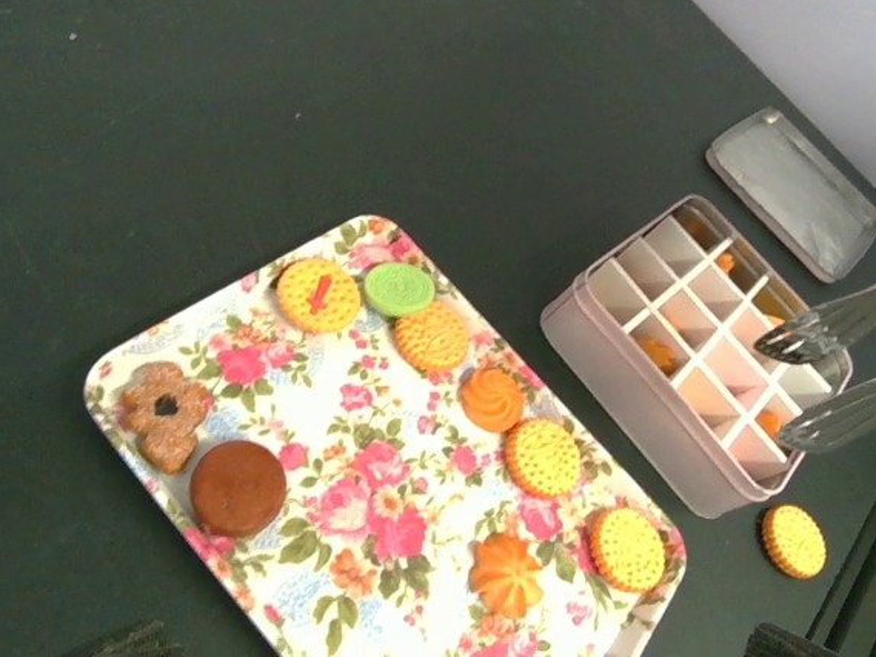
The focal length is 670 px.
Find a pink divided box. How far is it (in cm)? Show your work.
Location: (658, 294)
Endpoints: (615, 249), (798, 465)
Size in the image = sqrt((798 - 615)^2 + (465 - 249)^2) = 283 px
Real size ≈ 18.7 cm
Depth = focal length * real size / size in the image = 670 * 18.7 / 283 = 44.3 cm
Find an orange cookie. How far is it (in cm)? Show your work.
Location: (431, 337)
Endpoints: (419, 310), (446, 369)
Size in the image = sqrt((446 - 419)^2 + (369 - 310)^2) = 65 px
Real size ≈ 4.0 cm
Depth = focal length * real size / size in the image = 670 * 4.0 / 65 = 41.2 cm
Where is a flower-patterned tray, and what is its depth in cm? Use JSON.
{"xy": [345, 580], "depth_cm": 32.6}
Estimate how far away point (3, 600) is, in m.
0.27
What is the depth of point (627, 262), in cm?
48.9
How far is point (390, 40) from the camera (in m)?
0.57
